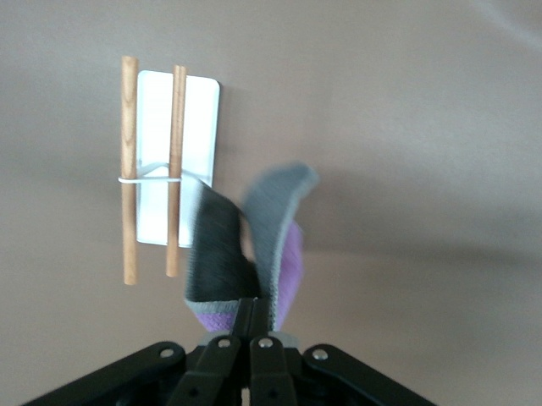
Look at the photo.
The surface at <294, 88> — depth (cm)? 44.0
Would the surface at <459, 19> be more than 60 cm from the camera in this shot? No
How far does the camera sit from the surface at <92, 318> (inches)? 20.7
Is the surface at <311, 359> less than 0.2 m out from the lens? Yes
